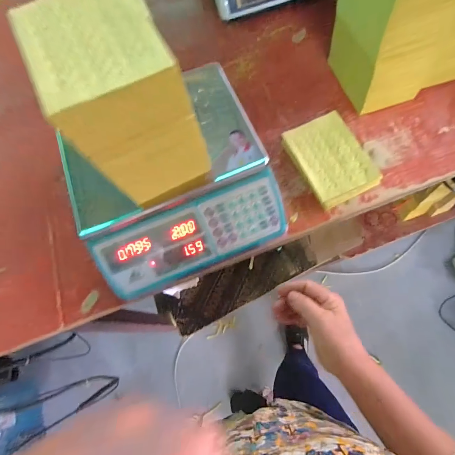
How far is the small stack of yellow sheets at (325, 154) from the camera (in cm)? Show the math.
Edges: (307, 122), (356, 197)
True span ≈ 16.5 cm
Apparent span = √((356 - 307)² + (197 - 122)²) = 90 px
Focal length ≈ 280 px
Depth = focal length · true span / apparent span = 280 · 16.5 / 90 = 51.3 cm
